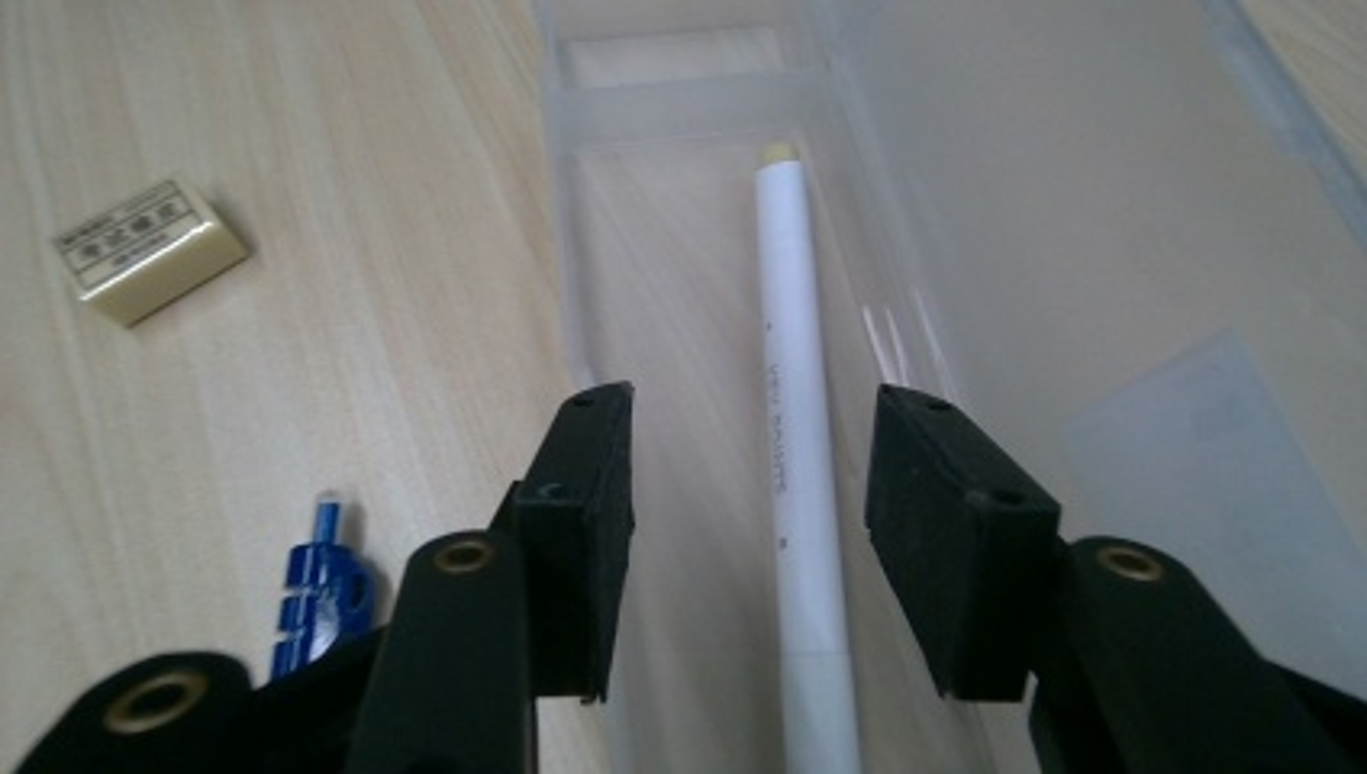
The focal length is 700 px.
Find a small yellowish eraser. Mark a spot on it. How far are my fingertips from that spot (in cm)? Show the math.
Where the fingertips would meet: pixel (738, 427), depth ≈ 11.2 cm
Small yellowish eraser: pixel (153, 246), depth ≈ 15.6 cm
Forward = object depth - fingertip depth = 15.6 - 11.2 = 4.4 cm
Right of the fingertips ≈ -12.8 cm
Down from the fingertips ≈ -3.8 cm
Total distance = √(forward² + right² + down²) = √(4.4² + (-12.8)² + (-3.8)²) = 14.1 cm
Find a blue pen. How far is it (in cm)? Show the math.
Position in the image: (330, 588)
Edge pixels: (284, 585), (373, 599)
Span in pixels = √((373 - 284)² + (599 - 585)²) = 90 px
Real span ≈ 1.6 cm
Depth = focal length · real span / span in pixels = 700 · 1.6 / 90 = 12.4 cm
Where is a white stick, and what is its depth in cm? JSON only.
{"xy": [814, 640], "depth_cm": 12.6}
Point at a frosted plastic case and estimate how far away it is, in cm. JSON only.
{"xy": [1094, 259], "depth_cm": 10.8}
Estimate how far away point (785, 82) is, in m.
0.19
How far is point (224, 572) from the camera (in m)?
0.14
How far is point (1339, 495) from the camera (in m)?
0.08
